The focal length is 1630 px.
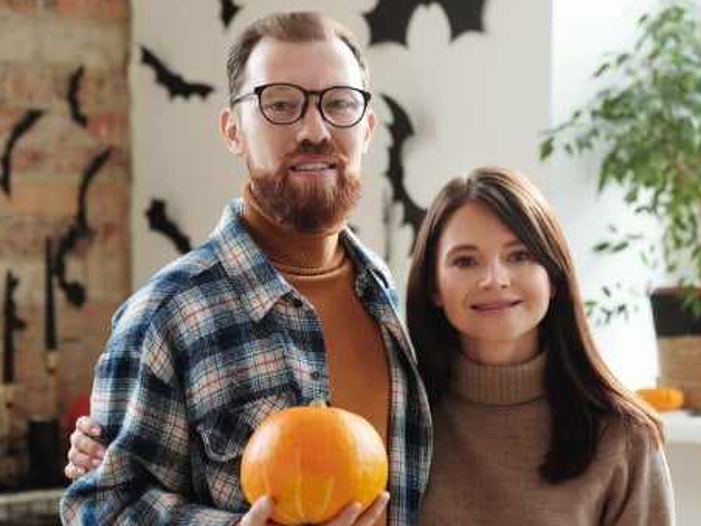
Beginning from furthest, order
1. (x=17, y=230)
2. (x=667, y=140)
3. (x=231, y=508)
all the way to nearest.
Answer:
(x=17, y=230)
(x=667, y=140)
(x=231, y=508)

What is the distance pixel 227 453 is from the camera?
181cm

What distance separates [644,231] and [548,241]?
1251mm

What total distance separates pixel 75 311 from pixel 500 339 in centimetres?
168

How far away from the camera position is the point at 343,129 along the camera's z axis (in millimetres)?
1859

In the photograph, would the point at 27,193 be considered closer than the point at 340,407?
No

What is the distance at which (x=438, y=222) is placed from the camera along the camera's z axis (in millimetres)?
2060

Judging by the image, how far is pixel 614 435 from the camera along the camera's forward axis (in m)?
2.00

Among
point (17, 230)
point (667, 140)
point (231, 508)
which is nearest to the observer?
point (231, 508)

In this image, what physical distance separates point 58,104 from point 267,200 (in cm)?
167

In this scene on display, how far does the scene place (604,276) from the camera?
310 centimetres

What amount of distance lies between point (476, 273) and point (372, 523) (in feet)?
1.22

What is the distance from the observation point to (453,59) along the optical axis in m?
3.10

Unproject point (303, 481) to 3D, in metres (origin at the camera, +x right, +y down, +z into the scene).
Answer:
(-0.05, 0.21, 1.60)

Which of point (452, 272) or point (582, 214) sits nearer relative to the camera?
point (452, 272)

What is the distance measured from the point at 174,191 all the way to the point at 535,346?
1.57 m

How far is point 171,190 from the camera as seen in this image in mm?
3522

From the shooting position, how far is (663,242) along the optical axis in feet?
9.84

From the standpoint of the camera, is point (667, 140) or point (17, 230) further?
point (17, 230)

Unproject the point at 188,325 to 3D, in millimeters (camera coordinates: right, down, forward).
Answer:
(-182, 70, 1829)

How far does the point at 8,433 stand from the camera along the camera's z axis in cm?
332

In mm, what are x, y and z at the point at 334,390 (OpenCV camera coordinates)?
(-19, 148, 1892)

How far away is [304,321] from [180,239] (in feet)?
5.43
